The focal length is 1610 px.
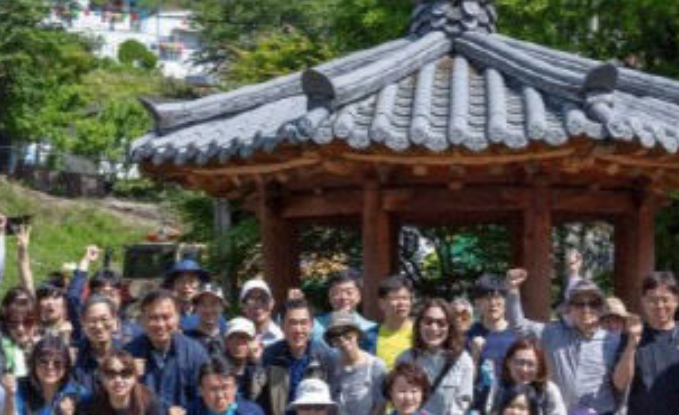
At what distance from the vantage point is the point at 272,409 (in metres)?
9.83

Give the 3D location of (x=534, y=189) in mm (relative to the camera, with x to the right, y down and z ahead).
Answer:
(1493, -136, 12424)

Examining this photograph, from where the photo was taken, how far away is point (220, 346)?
10143mm

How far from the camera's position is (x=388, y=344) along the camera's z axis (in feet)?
34.4

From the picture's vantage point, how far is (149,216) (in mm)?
53073

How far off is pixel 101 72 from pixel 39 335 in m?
52.1

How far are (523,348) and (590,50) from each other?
9542 millimetres

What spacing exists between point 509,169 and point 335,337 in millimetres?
3081

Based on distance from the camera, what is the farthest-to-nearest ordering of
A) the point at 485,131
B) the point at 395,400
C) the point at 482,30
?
the point at 482,30 > the point at 485,131 > the point at 395,400

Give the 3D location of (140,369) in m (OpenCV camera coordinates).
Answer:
(-1.17, 0.94, 9.38)

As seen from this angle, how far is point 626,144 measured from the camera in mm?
11668

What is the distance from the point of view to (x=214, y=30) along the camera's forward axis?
62.4 m

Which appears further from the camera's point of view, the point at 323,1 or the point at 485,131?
the point at 323,1

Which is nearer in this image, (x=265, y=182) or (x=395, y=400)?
(x=395, y=400)

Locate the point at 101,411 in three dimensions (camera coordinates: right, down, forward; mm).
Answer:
(-1375, 1181, 9270)

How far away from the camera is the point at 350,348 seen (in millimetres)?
9695

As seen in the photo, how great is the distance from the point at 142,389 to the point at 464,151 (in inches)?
135

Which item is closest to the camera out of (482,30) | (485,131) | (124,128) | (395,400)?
(395,400)

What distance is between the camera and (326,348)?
996 cm

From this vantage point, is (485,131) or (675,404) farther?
(485,131)

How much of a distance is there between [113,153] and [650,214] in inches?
1696

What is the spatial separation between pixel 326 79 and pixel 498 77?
5.45 feet

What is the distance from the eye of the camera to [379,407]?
31.6 feet
